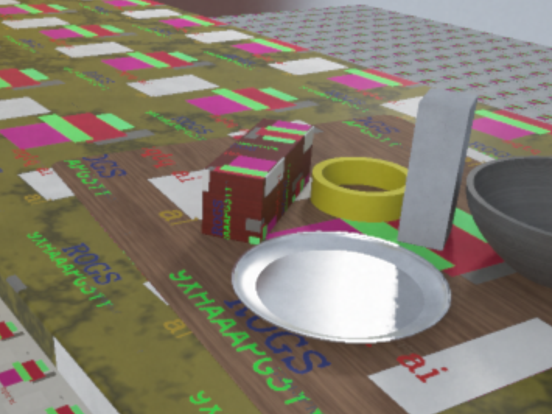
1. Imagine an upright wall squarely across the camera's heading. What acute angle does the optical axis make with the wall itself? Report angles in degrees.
66 degrees.
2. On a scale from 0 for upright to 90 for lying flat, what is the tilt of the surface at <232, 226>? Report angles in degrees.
0 degrees.
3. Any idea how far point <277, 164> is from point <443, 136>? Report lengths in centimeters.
12.7 cm.
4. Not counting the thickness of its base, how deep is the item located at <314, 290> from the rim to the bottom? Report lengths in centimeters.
0.8 cm.
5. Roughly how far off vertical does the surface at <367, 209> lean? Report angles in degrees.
0 degrees.
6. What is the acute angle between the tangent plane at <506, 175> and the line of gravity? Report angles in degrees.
18 degrees.
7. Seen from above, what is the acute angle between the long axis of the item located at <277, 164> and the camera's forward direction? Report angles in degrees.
16 degrees.
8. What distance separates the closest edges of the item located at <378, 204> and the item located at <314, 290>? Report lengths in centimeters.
4.7 cm.
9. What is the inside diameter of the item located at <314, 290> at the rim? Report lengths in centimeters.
14.7 cm.
